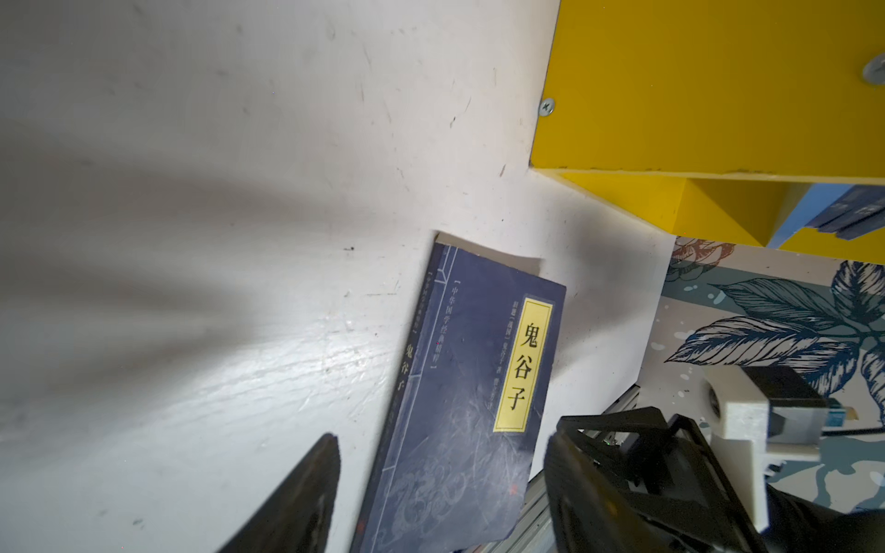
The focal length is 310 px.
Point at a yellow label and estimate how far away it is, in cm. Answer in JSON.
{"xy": [517, 392], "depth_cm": 22.4}
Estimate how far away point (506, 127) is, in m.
0.188
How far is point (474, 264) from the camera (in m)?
0.176
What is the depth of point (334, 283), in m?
0.131
